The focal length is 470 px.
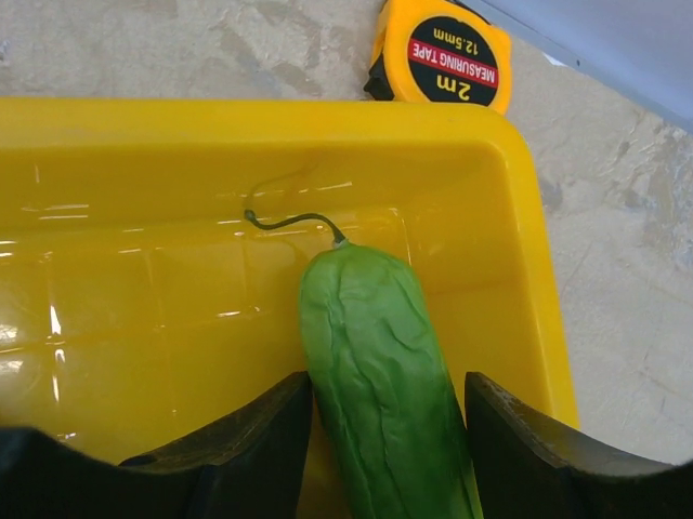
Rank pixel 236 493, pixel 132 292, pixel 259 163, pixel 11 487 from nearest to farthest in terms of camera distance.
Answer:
pixel 11 487 < pixel 236 493 < pixel 259 163 < pixel 132 292

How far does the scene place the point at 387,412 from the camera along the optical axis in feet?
0.398

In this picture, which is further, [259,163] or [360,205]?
[360,205]

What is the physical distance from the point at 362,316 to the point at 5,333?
0.098m

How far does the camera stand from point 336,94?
183 mm

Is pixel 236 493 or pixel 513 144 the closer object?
pixel 236 493

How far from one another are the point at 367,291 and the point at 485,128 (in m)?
0.056

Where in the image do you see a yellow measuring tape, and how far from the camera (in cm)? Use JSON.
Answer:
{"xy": [436, 54], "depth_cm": 17.5}

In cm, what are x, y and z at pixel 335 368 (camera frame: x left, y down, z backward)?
(0.3, 2.9, -12.5)

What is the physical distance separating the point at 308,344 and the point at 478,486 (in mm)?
57

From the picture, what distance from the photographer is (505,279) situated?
131mm

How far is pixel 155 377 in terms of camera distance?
14.7cm

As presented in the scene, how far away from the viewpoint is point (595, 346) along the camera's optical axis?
0.677ft

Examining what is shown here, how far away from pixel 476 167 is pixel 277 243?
0.071m

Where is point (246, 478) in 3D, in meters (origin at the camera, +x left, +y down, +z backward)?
(0.015, 0.034, -0.074)

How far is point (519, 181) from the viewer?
0.127m

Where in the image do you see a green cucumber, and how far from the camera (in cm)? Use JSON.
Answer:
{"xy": [370, 324], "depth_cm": 12.5}

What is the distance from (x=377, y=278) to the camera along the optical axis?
0.129 m

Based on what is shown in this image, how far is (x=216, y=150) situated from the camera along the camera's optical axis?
0.360 feet
